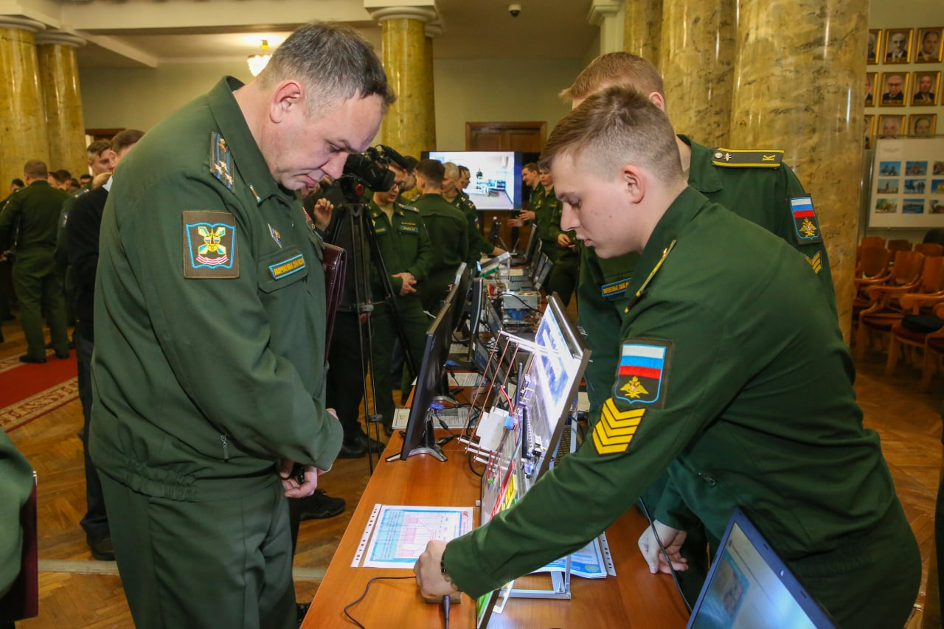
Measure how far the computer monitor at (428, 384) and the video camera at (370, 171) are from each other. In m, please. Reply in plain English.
In the real scene, the computer monitor at (428, 384) and the video camera at (370, 171) are separated by 1.18 meters, point to point.

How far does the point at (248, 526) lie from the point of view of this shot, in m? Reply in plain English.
The depth of the point at (248, 526) is 1.79 meters.

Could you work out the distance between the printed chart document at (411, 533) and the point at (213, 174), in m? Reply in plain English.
The Euclidean distance from the printed chart document at (411, 533) to the point at (213, 174) measures 0.87 meters.

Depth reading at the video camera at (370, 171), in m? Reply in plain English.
The photo places the video camera at (370, 171) at a depth of 3.19 meters.

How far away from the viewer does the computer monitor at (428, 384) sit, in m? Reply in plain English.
The distance between the lens and the computer monitor at (428, 384) is 2.27 meters.

